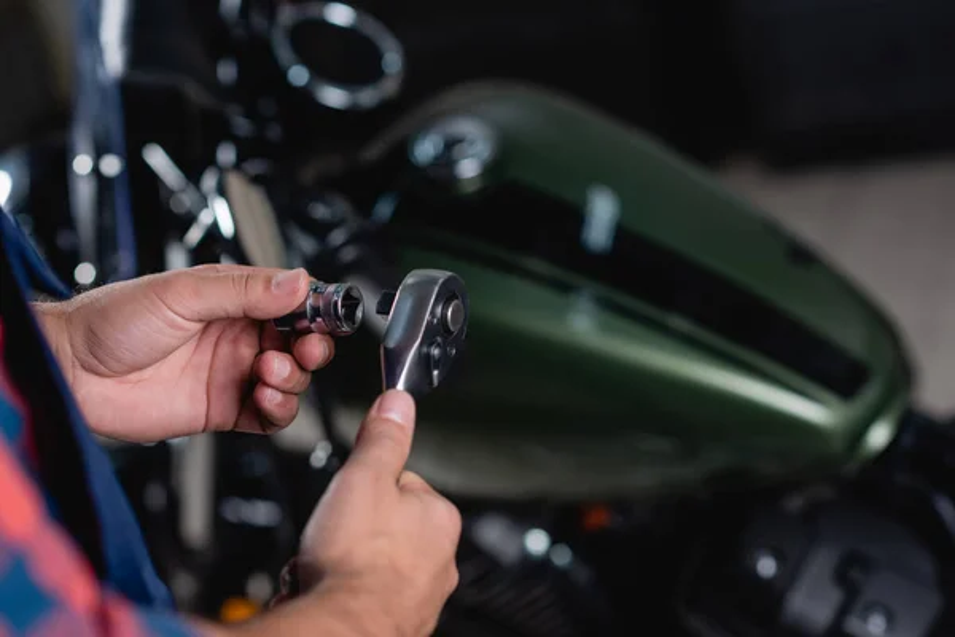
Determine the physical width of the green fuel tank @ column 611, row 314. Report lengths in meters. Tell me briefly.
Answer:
In reality, the green fuel tank @ column 611, row 314 is 0.30 m wide.
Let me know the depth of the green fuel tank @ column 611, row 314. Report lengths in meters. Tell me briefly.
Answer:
The distance between the lens and the green fuel tank @ column 611, row 314 is 1.34 m.
